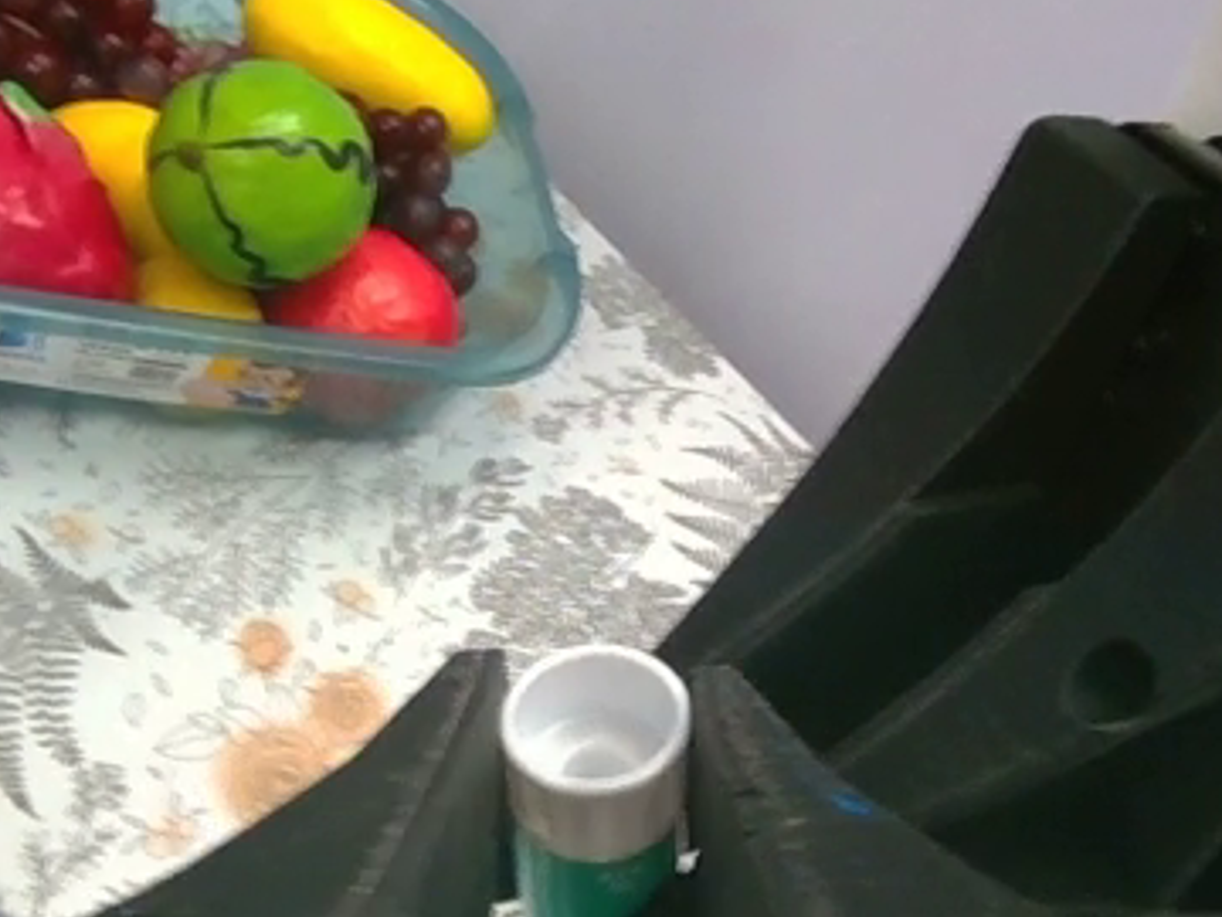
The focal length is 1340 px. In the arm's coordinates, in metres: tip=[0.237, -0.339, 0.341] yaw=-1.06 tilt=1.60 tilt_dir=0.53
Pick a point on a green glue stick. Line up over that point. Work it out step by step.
Green glue stick: at (592, 728)
Where the gripper would land: (595, 689)
Offset right in the picture ≈ -0.003 m
Offset up in the picture ≈ -0.009 m
Picture right, in the arm's axes = (cos(yaw), sin(yaw)) = (cos(-1.06), sin(-1.06)) = (0.489, -0.872)
Picture up, in the arm's axes = (-sin(yaw), cos(yaw)) = (0.872, 0.489)
Move = offset right × picture right + offset up × picture up = -0.003 × (0.489, -0.872) + (-0.009) × (0.872, 0.489) = (-0.009, -0.002) m
Goal = tip + move = (0.237, -0.339) + (-0.009, -0.002) = (0.228, -0.341) m
Length of the move = √((-0.009)² + (-0.002)²) = 0.009 m
Lined up before moving (within 0.02 m)? 0.009 < 0.02, so yes
